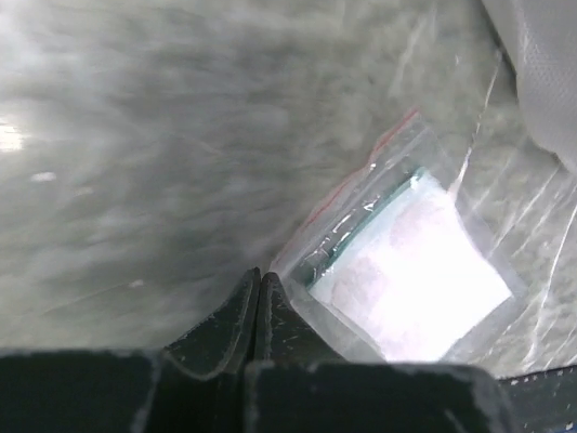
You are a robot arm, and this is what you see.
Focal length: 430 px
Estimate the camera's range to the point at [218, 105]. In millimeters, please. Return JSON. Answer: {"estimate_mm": 127}
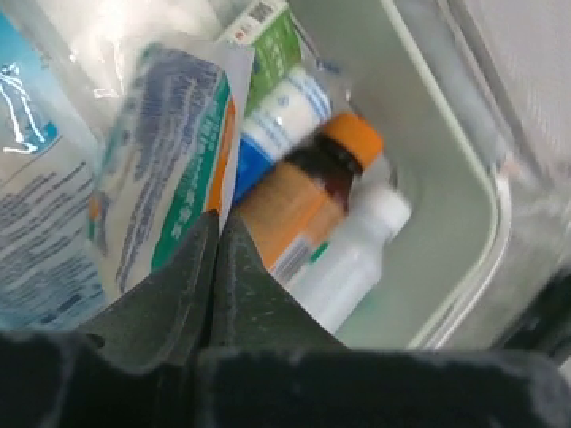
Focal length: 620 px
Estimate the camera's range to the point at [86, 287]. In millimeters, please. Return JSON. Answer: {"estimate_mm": 257}
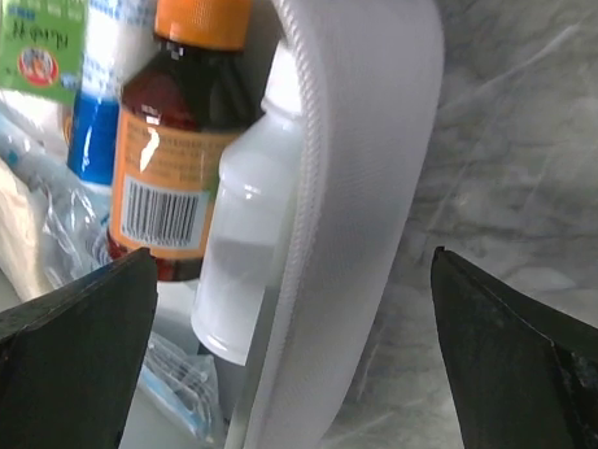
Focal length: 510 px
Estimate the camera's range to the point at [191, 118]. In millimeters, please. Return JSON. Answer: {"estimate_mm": 156}
